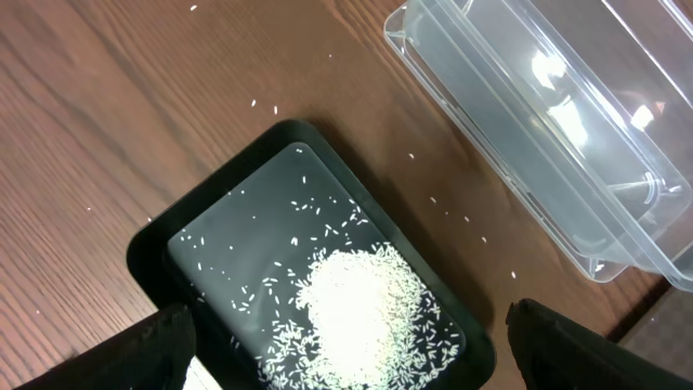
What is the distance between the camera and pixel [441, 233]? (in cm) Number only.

33.1

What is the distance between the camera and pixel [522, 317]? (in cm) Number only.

8.4

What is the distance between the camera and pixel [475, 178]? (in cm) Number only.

33.8

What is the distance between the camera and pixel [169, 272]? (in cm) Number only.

31.2

